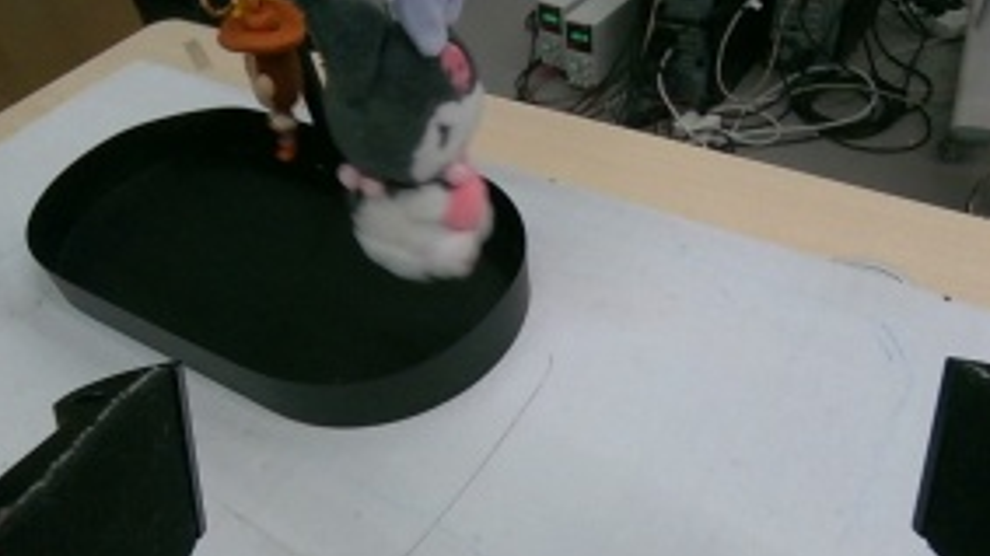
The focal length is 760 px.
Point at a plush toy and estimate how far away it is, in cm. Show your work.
Location: (407, 92)
Opposite edges: (379, 10), (440, 276)
Span in the image = √((440 - 379)² + (276 - 10)²) = 273 px
Real span ≈ 10.1 cm
Depth = focal length · real span / span in the image = 760 · 10.1 / 273 = 28.1 cm
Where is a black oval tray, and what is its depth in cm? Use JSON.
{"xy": [190, 232], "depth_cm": 43.4}
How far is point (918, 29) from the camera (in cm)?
160.8
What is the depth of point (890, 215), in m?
0.392
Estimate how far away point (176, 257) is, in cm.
42.1
